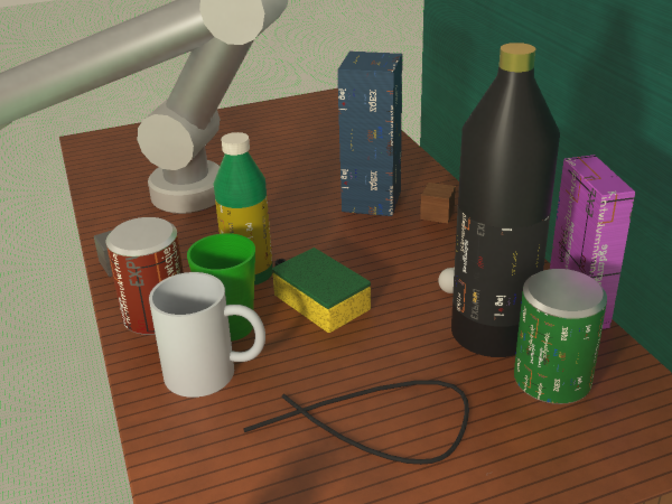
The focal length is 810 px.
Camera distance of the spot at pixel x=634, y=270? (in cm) The camera is 106.0 centimeters from the spot at pixel x=634, y=270.
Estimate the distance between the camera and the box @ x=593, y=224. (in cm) Close to 79.7 centimeters.
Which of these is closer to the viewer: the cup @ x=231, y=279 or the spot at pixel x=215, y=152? The cup @ x=231, y=279 is the nearer one.
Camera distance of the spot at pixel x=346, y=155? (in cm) Looks like 103.8 centimeters.
